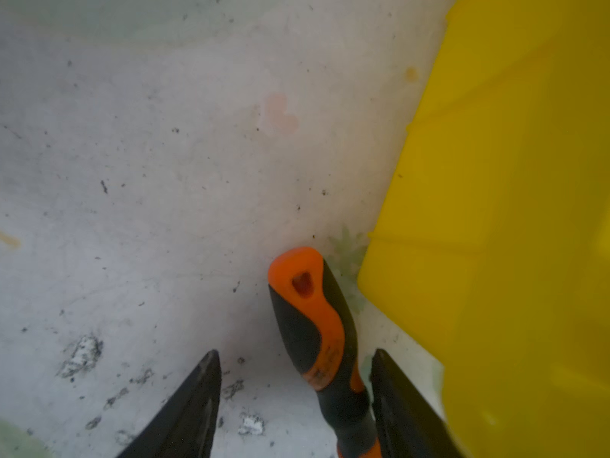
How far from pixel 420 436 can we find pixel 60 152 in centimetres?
14.3

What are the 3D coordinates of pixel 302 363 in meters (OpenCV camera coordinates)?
(-0.001, 0.041, 0.086)

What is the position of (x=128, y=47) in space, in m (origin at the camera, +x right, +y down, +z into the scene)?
(-0.068, -0.066, 0.095)

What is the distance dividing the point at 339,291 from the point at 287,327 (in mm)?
21

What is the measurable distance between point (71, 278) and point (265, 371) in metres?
0.083

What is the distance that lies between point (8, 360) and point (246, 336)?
0.087 m

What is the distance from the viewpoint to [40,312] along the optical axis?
95mm

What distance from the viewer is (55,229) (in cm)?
9.4

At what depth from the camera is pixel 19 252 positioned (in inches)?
3.66

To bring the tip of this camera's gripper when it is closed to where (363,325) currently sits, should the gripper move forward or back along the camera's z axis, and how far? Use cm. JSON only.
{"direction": "forward", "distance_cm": 1.8}

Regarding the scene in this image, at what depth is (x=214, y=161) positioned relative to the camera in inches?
3.98

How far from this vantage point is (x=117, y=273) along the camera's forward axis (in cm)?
9.8

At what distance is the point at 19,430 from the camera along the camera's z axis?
0.314 feet

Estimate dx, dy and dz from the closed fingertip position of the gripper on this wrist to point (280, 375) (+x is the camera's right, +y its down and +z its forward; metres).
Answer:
(-0.007, 0.009, 0.014)

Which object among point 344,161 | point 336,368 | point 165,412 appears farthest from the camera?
point 344,161

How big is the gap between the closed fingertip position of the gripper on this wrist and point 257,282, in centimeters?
3.4

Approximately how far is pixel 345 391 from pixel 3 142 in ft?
0.489

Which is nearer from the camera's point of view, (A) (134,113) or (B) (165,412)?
(B) (165,412)

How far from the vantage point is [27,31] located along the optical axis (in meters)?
0.091

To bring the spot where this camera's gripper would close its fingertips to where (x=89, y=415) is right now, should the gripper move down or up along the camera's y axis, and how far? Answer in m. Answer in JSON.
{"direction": "down", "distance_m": 0.019}

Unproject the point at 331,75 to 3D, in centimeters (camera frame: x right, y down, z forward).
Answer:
(1.1, -6.0, 10.6)

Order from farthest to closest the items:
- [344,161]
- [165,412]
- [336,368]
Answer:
[344,161]
[336,368]
[165,412]

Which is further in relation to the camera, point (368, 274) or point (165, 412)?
point (368, 274)

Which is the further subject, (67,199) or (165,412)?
(67,199)

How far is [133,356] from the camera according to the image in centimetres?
10.1

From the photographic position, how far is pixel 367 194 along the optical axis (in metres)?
0.110

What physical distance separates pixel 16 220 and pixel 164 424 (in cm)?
9.2
